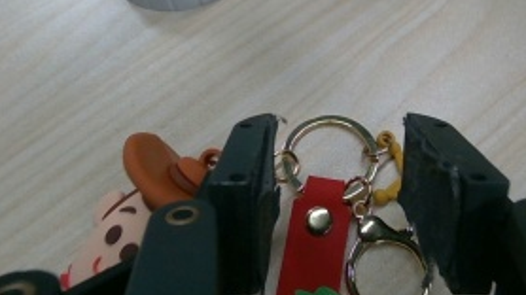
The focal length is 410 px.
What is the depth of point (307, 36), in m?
0.151
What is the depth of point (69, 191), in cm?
12.9
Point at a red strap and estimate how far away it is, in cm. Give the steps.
Position in the image: (313, 252)
Edges: (285, 259), (341, 267)
Size in pixels = sqrt((341 - 285)^2 + (267 - 259)^2) = 57 px
True size ≈ 1.5 cm
Depth = focal length * true size / size in pixels = 410 * 1.5 / 57 = 10.8 cm
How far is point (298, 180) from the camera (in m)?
0.124
